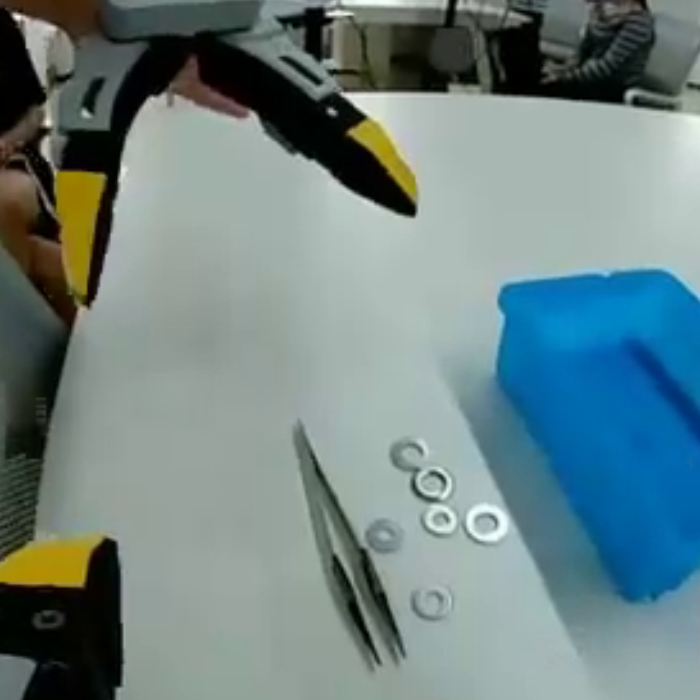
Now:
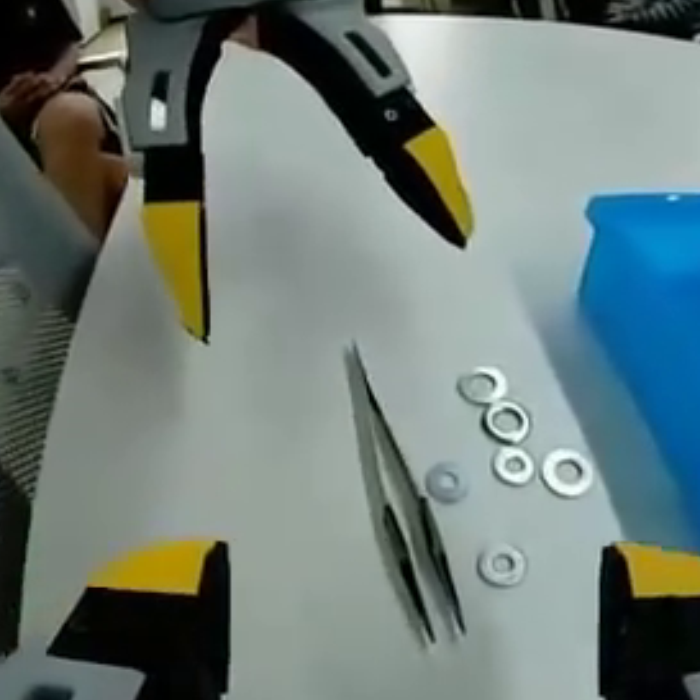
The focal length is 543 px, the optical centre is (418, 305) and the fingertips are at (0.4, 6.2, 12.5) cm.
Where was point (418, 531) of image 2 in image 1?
[361, 576]
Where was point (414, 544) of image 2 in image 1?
[358, 587]
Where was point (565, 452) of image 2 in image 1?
[483, 506]
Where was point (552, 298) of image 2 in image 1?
[471, 376]
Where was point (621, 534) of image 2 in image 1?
[539, 571]
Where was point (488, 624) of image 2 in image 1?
[424, 650]
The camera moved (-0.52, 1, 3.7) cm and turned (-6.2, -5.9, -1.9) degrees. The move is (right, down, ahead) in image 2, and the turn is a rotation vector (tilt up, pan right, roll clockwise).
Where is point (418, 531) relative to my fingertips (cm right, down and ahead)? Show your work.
Same point in image 1: (361, 576)
Lens distortion: too large to triangulate
Estimated depth ≈ 16.9 cm
Right of the camera ≈ 0.0 cm
Down from the camera ≈ 7.5 cm
From the fingertips = (right, down, depth) - fingertips = (0.0, 7.5, 16.9) - (0.4, 6.2, 12.5) = (-0.4, 1.3, 4.4) cm
Between the fingers? no
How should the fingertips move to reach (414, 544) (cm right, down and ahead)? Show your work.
Same point in image 1: (358, 587)
Lens distortion: too large to triangulate
Estimated depth ≈ 16.5 cm
Right of the camera ≈ -0.1 cm
Down from the camera ≈ 7.8 cm
From the fingertips = (right, down, depth) - fingertips = (-0.1, 7.8, 16.5) - (0.4, 6.2, 12.5) = (-0.5, 1.6, 4.0) cm
Between the fingers? no
